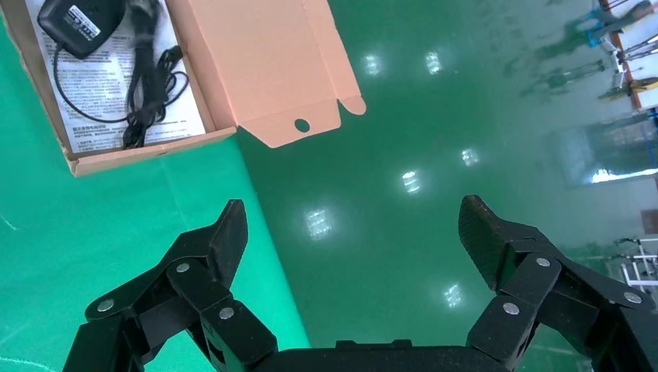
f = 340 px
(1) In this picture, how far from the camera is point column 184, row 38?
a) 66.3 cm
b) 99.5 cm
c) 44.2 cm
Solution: c)
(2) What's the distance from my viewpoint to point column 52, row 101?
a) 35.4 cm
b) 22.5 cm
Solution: a)
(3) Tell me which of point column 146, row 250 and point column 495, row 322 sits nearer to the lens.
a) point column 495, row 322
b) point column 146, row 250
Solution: a)
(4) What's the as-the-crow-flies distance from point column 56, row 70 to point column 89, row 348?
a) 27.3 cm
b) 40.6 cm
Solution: b)
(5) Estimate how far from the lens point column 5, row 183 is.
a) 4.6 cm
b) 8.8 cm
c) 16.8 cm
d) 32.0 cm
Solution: d)
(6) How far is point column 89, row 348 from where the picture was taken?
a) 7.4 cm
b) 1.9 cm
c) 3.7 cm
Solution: a)
